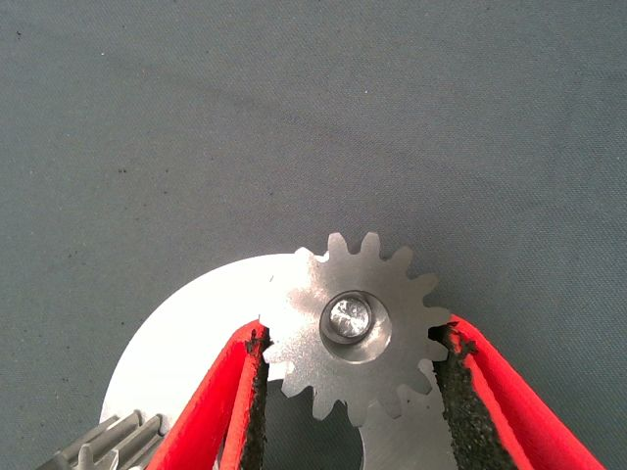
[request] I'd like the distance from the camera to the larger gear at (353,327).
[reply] Its depth is about 8.3 centimetres.
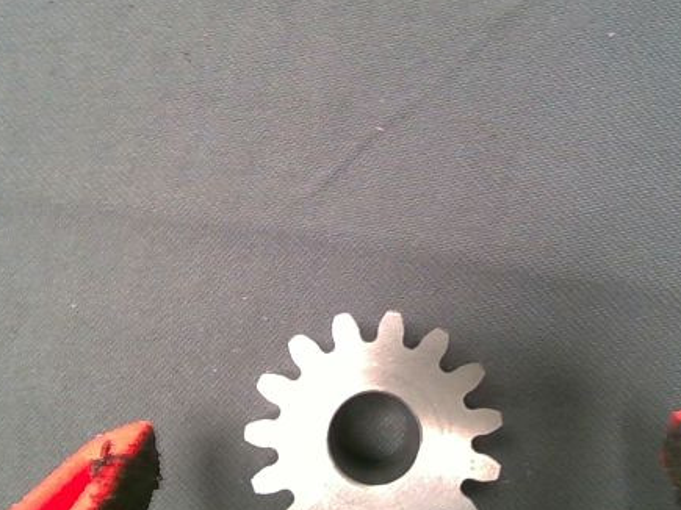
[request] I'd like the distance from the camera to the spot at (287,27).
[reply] Its depth is about 13.3 centimetres.
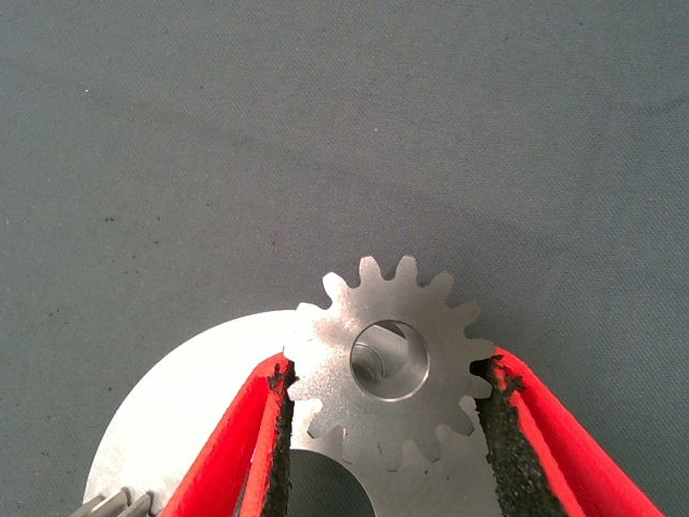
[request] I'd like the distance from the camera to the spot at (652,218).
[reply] Its depth is about 13.7 centimetres.
